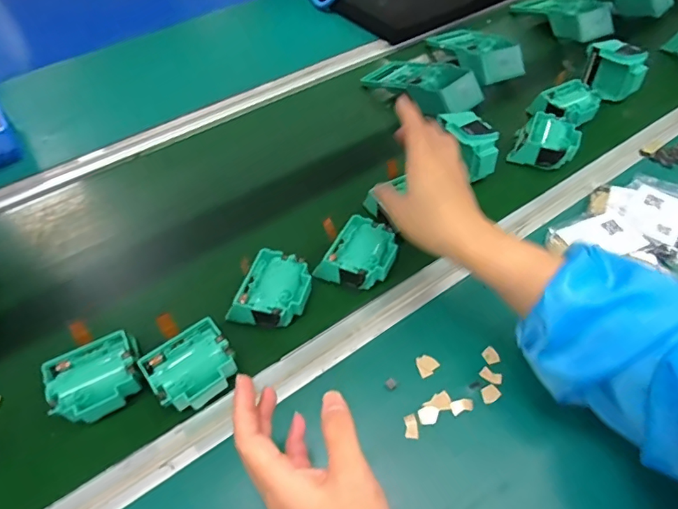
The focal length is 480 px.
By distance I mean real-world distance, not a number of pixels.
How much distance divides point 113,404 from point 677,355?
0.459 meters

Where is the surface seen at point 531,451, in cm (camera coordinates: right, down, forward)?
(17.0, 17.3, 41.7)

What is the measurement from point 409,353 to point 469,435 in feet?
0.308

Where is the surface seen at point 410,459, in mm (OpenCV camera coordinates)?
(63, 180, 419)

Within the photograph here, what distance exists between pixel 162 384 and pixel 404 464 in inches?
8.93

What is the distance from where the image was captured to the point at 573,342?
34.9cm

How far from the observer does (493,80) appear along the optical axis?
0.776 meters

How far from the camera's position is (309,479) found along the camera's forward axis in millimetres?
291

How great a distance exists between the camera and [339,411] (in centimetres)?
32.4

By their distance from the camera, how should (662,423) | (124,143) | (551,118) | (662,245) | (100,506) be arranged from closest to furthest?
1. (662,423)
2. (100,506)
3. (662,245)
4. (551,118)
5. (124,143)

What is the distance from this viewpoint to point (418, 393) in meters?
0.448

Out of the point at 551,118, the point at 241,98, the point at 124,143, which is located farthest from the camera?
the point at 241,98

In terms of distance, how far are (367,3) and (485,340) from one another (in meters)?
0.707

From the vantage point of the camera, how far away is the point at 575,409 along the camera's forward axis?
1.349ft

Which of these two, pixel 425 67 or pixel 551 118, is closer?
pixel 551 118

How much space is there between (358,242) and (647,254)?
326 mm

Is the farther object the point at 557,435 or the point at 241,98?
the point at 241,98

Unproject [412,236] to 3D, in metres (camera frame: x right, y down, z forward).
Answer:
(0.069, -0.017, 0.444)

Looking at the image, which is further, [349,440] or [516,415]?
[516,415]

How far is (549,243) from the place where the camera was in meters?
0.545

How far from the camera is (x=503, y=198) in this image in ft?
2.248

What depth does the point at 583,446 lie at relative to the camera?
15.89 inches

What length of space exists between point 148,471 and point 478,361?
0.316 meters
